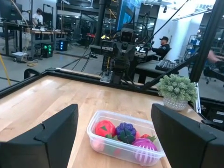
farther from lens, the small red berry @ (146, 136) or the point at (110, 43): point at (110, 43)
measured depth of the point at (185, 25) (millimeters): 4315
sensor-to-point at (46, 159) distance (millimeters): 59
the point at (131, 133) z-depth (millimeters): 340
range to the point at (40, 132) (millimeters): 63
true distance the small red berry @ (146, 136) to the point at (32, 28) (millimeters): 4046
more distant: the point at (8, 67) or the point at (32, 28): point at (32, 28)
